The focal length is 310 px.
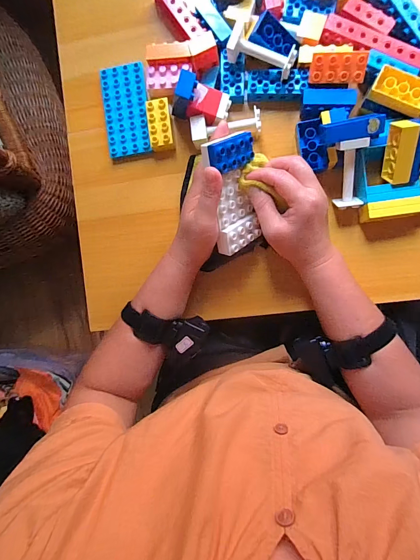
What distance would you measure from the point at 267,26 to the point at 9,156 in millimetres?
470

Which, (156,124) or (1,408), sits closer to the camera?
(156,124)

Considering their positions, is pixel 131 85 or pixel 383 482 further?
pixel 131 85

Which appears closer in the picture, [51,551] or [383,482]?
[51,551]

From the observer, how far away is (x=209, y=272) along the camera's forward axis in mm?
432

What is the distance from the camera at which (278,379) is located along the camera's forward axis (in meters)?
0.39

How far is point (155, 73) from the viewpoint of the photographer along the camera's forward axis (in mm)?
432

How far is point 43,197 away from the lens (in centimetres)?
65.9

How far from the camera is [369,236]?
0.42 meters

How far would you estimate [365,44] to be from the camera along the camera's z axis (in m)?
0.39

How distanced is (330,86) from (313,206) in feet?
0.59

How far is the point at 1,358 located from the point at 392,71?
1014 millimetres

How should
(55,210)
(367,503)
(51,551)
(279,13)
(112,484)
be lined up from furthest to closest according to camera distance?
(55,210), (279,13), (112,484), (367,503), (51,551)

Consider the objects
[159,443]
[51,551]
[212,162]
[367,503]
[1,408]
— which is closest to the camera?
[51,551]

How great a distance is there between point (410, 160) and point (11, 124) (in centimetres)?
71.9

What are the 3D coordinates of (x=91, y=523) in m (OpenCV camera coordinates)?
(-0.082, 0.168, 0.215)

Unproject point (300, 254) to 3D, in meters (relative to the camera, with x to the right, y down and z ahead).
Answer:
(0.105, -0.030, 0.361)

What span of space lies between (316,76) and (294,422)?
1.301 feet

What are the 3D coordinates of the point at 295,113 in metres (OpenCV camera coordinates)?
(0.118, -0.230, 0.431)

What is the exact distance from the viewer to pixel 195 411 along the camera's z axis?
0.32m

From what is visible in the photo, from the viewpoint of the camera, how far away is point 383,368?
0.36 metres

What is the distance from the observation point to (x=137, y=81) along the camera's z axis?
446mm

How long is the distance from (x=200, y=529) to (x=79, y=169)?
0.46 metres
